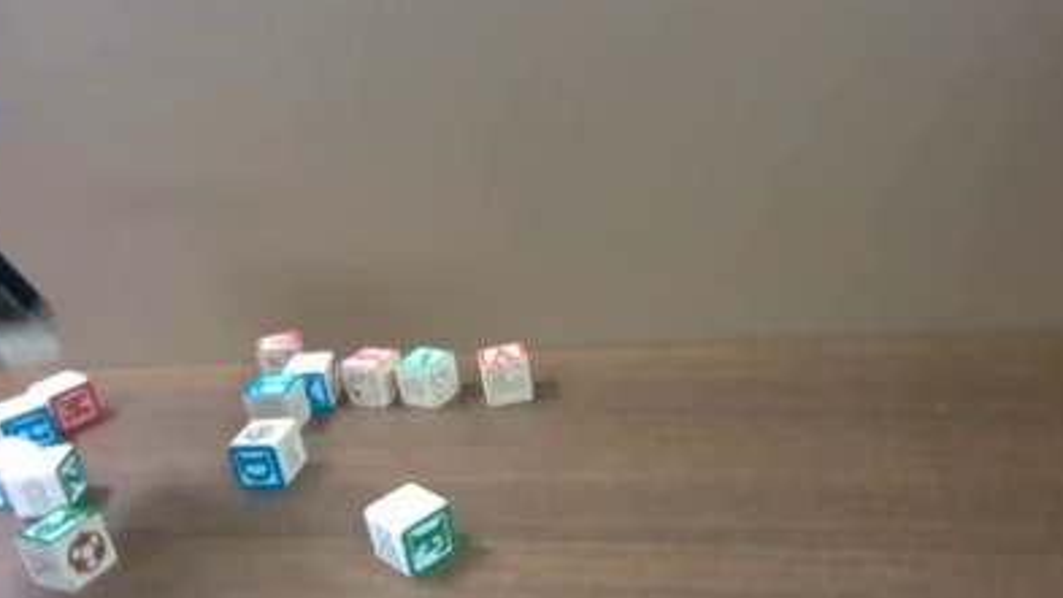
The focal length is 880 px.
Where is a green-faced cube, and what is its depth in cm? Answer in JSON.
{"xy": [44, 477], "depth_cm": 49.8}
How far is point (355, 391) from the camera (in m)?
0.598
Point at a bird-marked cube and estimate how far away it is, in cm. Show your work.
Pixel: (409, 523)
Edges: (391, 492), (435, 570)
Size in pixels = √((435 - 391)² + (570 - 492)²) = 90 px
True size ≈ 4.4 cm
Depth = focal length · true size / size in pixels = 880 · 4.4 / 90 = 43.0 cm
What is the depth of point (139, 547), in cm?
47.2
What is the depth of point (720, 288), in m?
0.626
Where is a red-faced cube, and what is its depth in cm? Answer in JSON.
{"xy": [68, 393], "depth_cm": 60.3}
